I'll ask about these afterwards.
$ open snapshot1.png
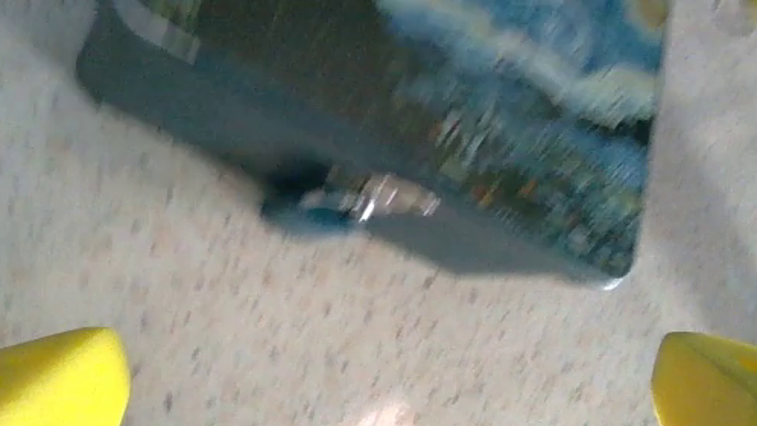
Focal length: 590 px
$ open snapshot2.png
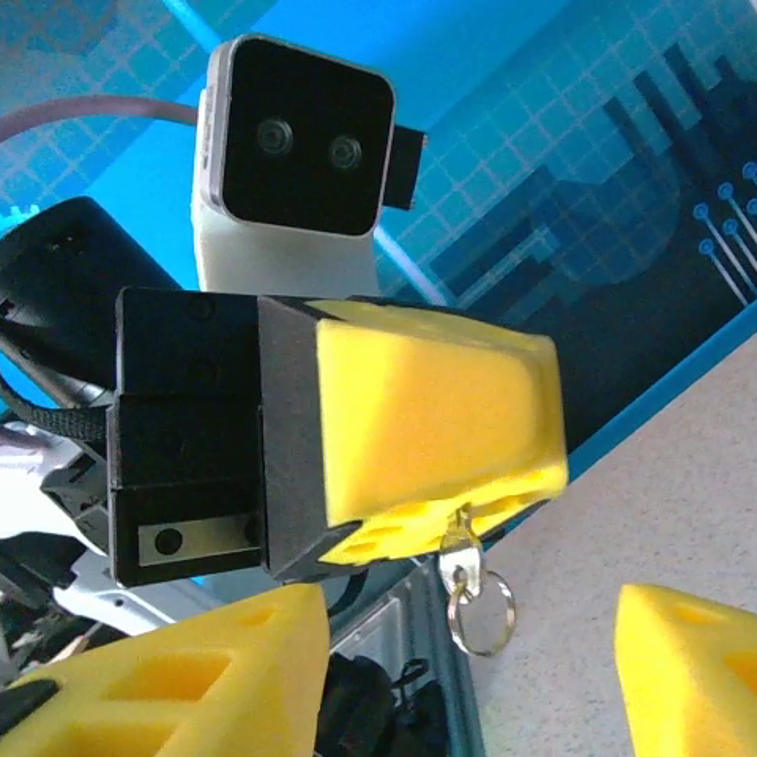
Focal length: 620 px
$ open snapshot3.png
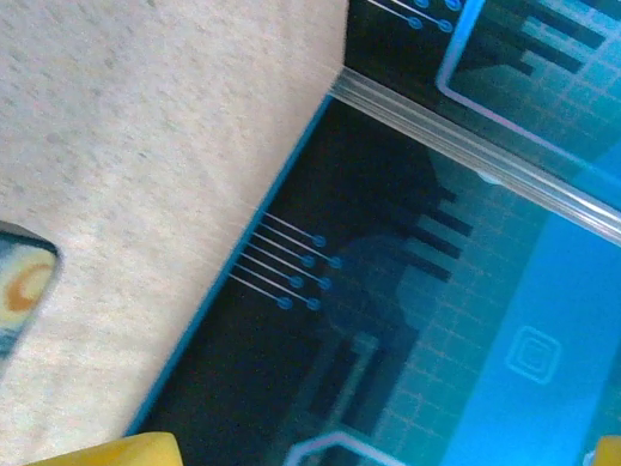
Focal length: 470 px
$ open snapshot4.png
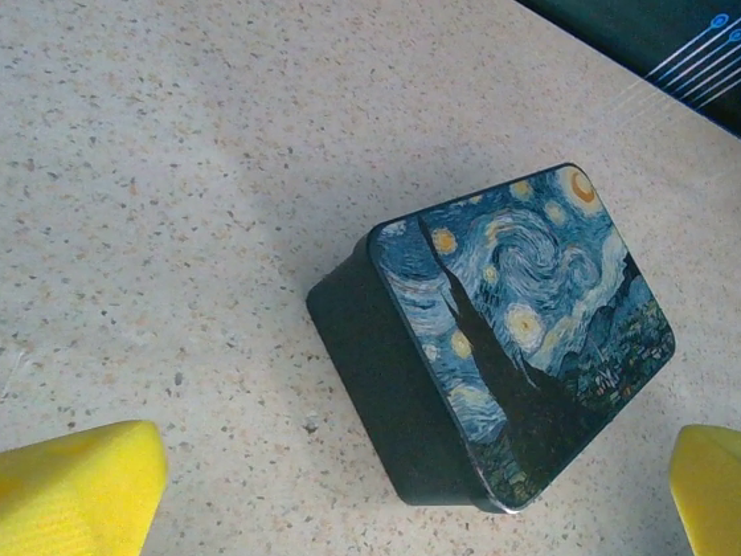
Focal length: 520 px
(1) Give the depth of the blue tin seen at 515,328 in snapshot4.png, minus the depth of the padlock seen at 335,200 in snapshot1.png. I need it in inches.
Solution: 2.4 inches
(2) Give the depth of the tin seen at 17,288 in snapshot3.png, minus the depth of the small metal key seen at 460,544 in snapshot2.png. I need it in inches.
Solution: 1.9 inches
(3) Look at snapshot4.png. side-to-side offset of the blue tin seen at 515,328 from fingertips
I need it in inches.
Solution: right: 1.8 inches
